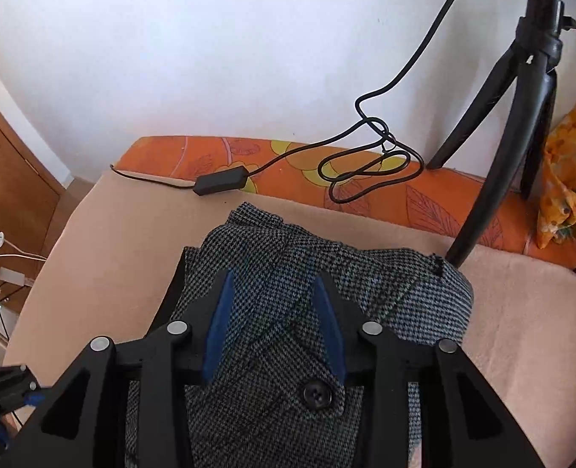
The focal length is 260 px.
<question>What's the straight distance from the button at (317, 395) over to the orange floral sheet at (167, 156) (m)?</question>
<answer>0.366 m</answer>
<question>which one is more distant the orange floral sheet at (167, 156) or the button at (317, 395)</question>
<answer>the orange floral sheet</answer>
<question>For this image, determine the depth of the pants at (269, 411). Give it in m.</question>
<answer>0.123 m</answer>
